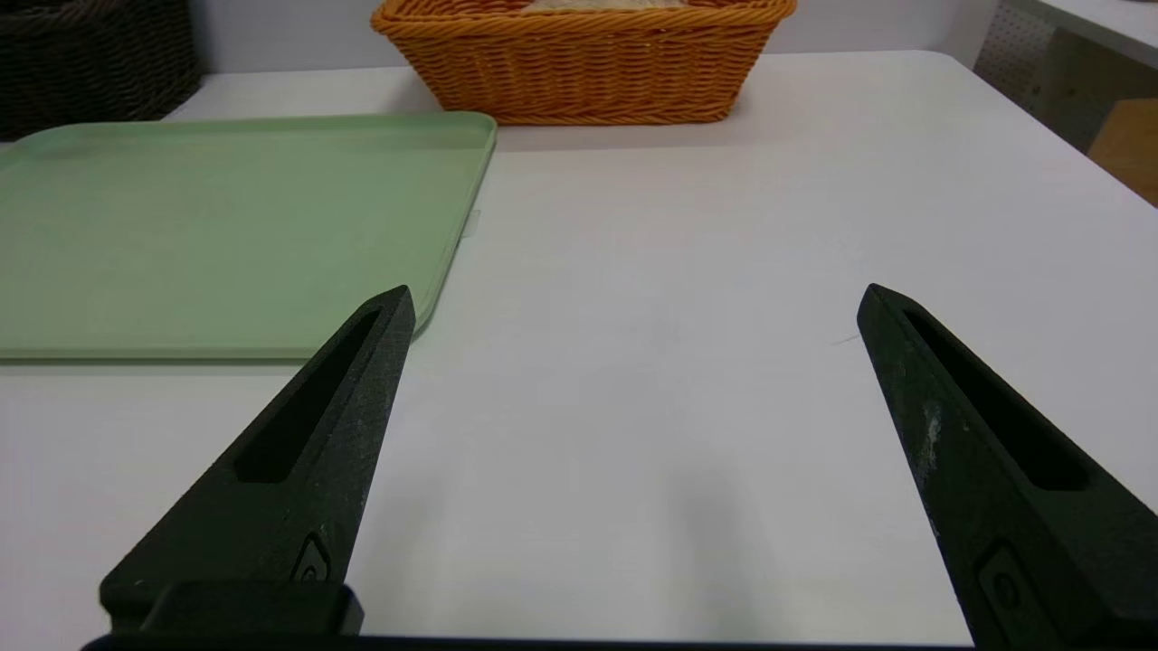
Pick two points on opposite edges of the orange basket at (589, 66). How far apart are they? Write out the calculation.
True size: about 24.4 cm
Edge pixels: (410, 62), (754, 62)
Apparent size = 754 - 410 = 344 px
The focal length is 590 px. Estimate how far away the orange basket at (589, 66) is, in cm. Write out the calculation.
Depth = focal length * true size / apparent size = 590 * 24.4 / 344 = 41.8 cm
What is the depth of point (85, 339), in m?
0.291
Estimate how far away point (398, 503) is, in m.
0.215
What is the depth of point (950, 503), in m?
0.086
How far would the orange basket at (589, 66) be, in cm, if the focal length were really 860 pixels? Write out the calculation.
Depth = focal length * true size / apparent size = 860 * 24.4 / 344 = 61.0 cm
